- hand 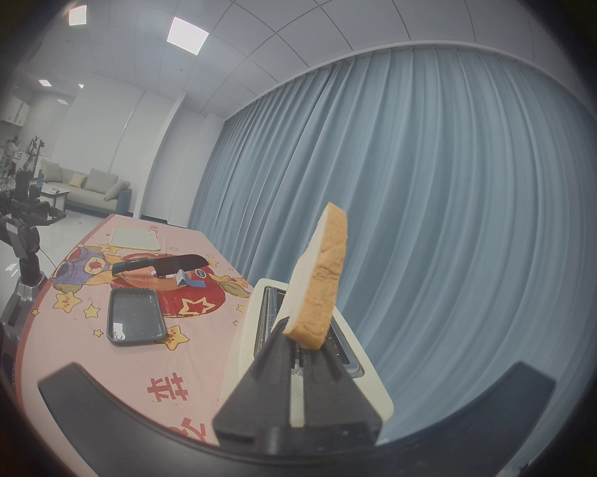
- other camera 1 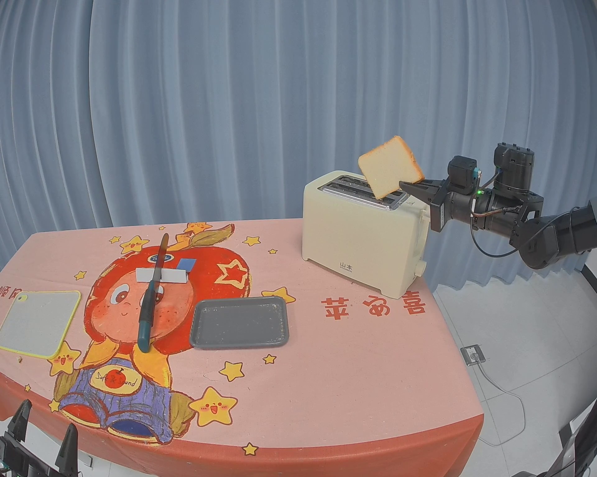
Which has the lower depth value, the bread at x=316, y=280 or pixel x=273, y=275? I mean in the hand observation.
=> bread at x=316, y=280
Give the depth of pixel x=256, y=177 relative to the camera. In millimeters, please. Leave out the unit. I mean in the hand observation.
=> 1592
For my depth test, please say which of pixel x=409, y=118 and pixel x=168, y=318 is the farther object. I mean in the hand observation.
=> pixel x=409, y=118
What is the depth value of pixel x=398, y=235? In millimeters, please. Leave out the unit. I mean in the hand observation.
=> 693
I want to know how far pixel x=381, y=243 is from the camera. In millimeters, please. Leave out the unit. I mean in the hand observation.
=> 718
